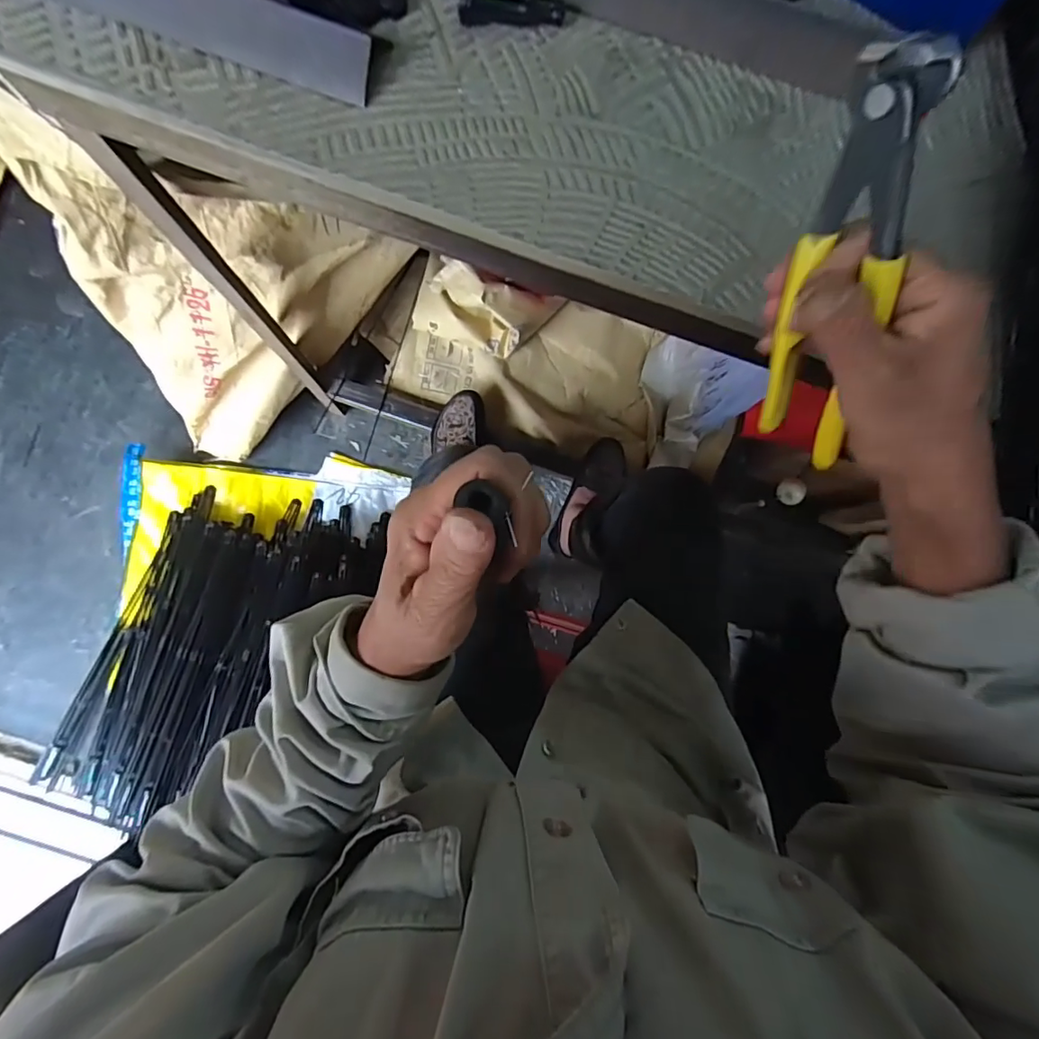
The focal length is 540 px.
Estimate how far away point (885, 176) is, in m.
0.215
